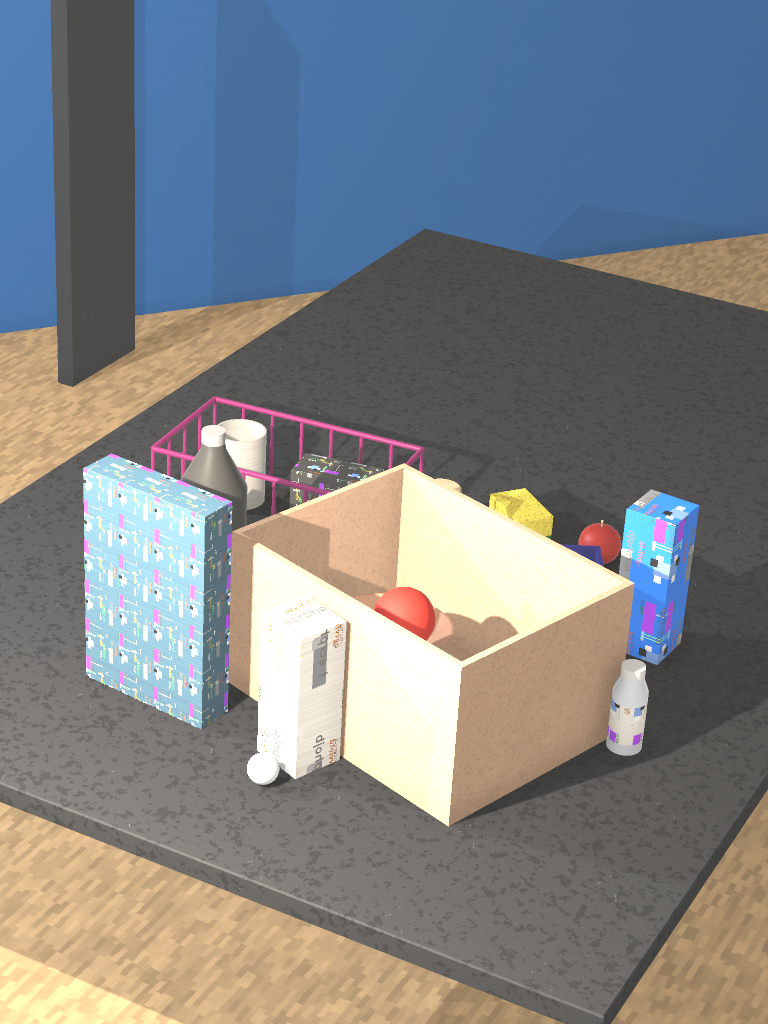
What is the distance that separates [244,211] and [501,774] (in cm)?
314.5

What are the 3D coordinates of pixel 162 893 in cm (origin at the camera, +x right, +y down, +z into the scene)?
(-35.5, 61.2, 350.0)

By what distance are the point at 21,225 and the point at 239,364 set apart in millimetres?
1788

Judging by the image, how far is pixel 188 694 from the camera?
8.833 feet

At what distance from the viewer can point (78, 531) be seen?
10.255 feet

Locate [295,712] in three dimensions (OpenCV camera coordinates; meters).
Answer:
(-0.105, 0.237, 2.579)

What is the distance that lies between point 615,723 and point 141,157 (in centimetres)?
299.3

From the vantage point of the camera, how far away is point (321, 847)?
2.507 metres

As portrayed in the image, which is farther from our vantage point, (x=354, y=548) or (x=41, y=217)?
(x=41, y=217)

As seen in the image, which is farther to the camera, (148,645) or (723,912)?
(723,912)

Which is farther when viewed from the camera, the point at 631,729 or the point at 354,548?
the point at 354,548

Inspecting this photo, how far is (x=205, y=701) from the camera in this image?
2689 mm

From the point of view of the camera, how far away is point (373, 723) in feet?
8.533

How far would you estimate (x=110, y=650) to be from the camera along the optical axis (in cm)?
274.9

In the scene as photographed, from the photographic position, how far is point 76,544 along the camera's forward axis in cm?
309.2

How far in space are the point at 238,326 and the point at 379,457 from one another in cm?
217.1

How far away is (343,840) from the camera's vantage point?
2.520 metres

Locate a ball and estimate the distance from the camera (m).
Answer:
(263, 768), 2.585 m
